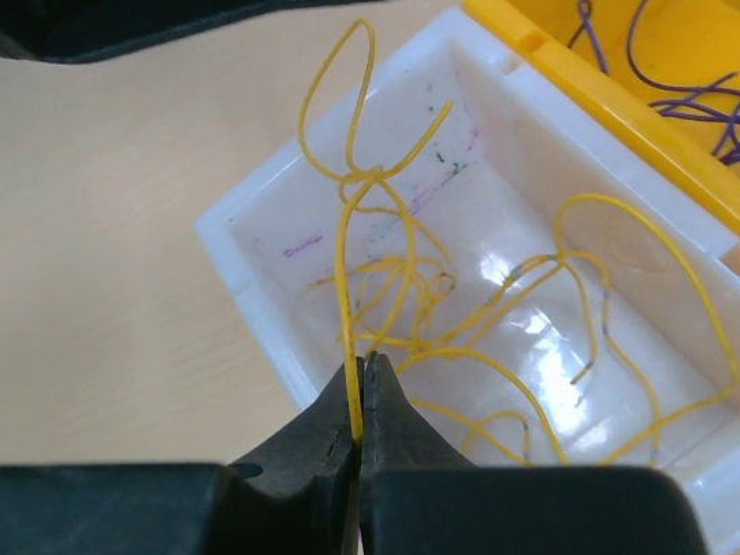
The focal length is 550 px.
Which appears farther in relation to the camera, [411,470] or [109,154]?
[109,154]

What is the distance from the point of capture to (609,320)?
8.19 inches

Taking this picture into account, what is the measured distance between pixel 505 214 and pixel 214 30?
9.43 inches

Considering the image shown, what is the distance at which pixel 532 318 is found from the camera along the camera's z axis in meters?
0.219

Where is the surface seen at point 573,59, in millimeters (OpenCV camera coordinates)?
(62, -66, 164)

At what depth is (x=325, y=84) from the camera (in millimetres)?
307

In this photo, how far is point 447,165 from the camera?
241mm

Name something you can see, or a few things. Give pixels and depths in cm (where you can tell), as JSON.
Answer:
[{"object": "yellow cable", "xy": [343, 273]}, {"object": "tray", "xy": [240, 259], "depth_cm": 18.8}]

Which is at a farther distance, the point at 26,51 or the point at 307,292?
the point at 307,292

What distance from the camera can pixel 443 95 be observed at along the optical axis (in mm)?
203

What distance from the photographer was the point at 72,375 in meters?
0.302

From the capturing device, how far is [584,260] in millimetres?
214

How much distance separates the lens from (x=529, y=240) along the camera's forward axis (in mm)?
231

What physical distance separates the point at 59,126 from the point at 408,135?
29.4 centimetres

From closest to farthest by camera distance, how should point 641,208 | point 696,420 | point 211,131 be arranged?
point 641,208, point 696,420, point 211,131

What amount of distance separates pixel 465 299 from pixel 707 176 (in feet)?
0.366

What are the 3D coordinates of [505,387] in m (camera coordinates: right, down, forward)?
(0.054, 0.044, 0.214)

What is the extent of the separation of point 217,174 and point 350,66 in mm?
96
